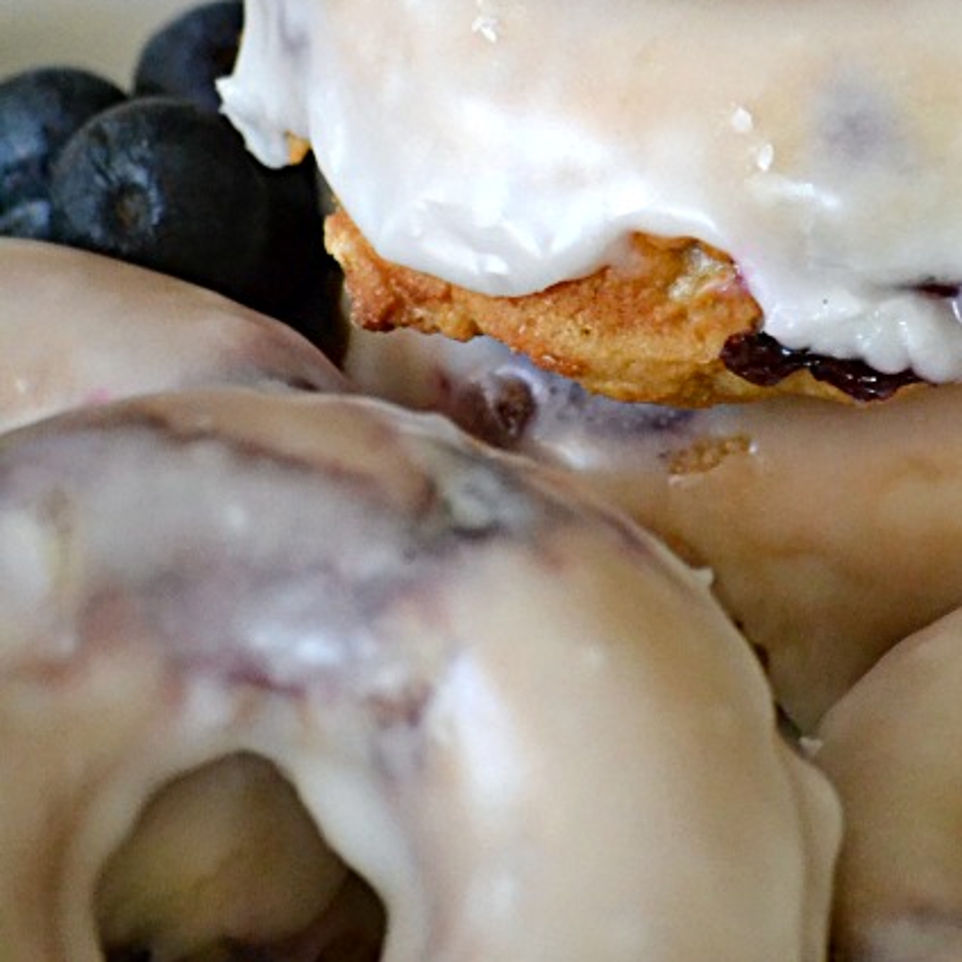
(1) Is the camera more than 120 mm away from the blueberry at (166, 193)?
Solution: yes
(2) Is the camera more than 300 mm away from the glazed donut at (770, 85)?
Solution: no
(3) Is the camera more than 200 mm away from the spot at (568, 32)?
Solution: yes
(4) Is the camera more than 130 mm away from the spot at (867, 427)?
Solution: yes
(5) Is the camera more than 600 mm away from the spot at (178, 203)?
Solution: no
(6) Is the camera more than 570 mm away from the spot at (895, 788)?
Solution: no
